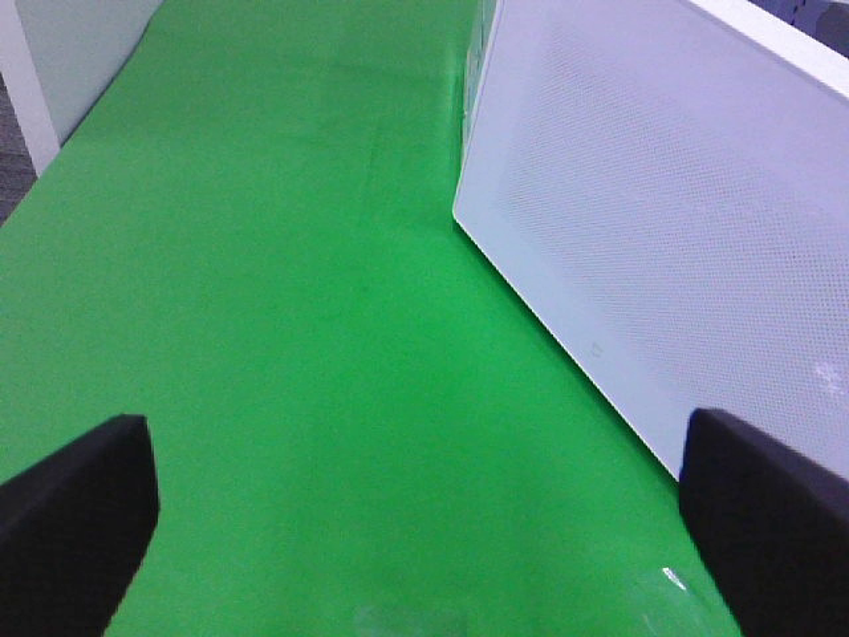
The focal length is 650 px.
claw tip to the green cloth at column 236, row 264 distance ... 398 millimeters.
